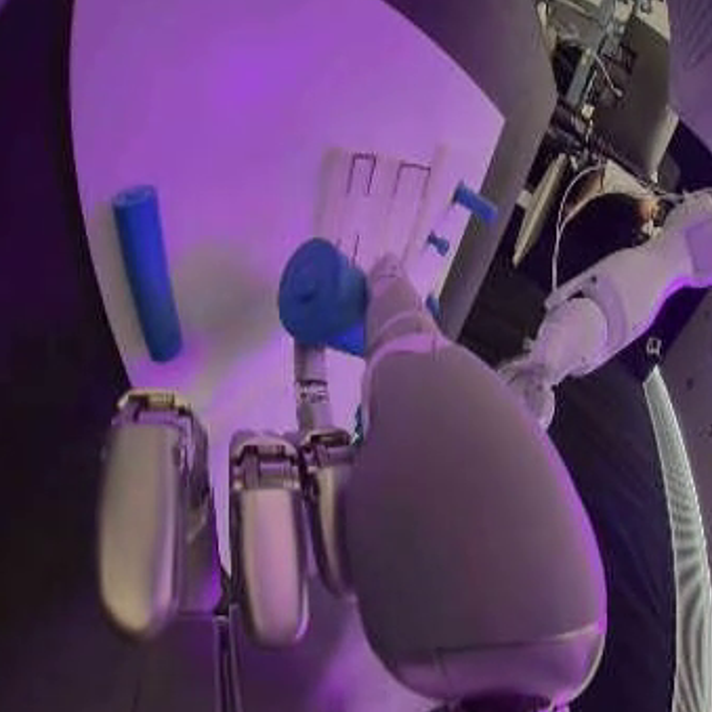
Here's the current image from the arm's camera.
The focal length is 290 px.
1. What is the direct line distance between the surface at <446, 106> and the surface at <141, 288>? In mm, please. Tell me briefly.
Approximately 212 mm.
2. Is the distance from the camera to the surface at <150, 322> smaller than the distance from the camera to the surface at <559, 141>?
yes
3. Camera distance of the surface at <398, 190>? In mm, please. Tell me briefly.
162 mm.
